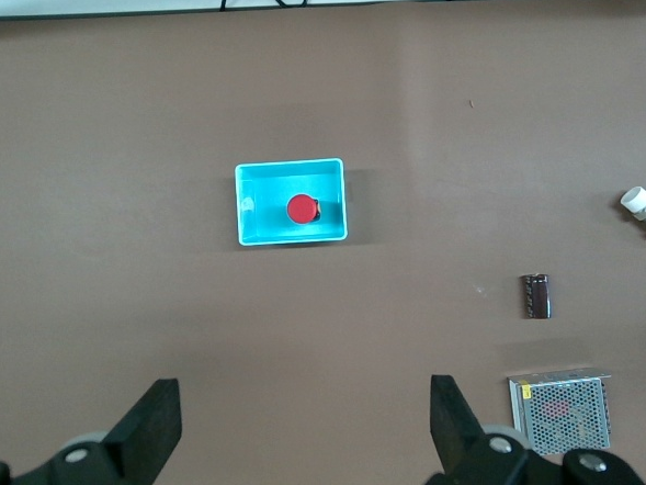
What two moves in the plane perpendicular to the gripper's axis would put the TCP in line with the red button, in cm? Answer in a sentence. To face the red button head-on, the hand should translate 3.1 centimetres left and 5.2 centimetres up.
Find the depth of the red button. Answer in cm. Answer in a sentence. The distance from the camera to the red button is 55.2 centimetres.
